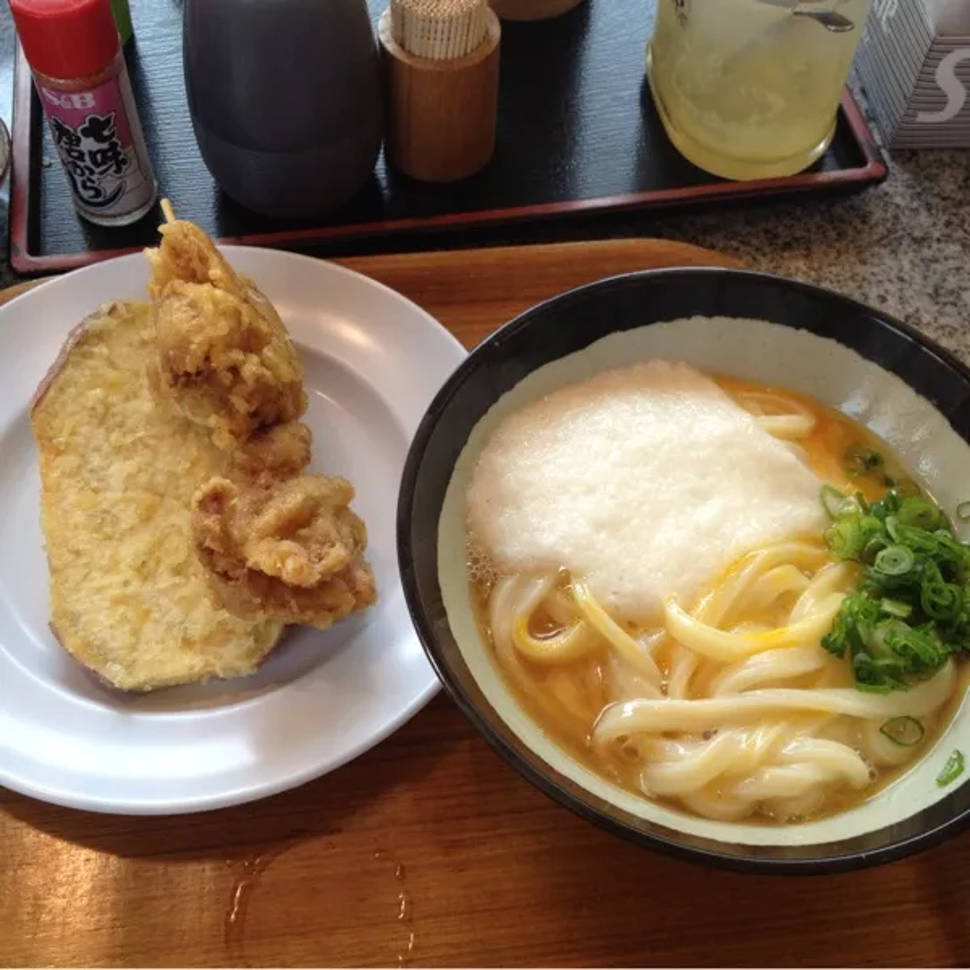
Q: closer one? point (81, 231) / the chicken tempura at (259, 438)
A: chicken tempura at (259, 438)
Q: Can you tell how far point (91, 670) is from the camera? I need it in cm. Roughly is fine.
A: 47
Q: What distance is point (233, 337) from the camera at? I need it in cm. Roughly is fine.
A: 48
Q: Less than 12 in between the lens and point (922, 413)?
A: No.
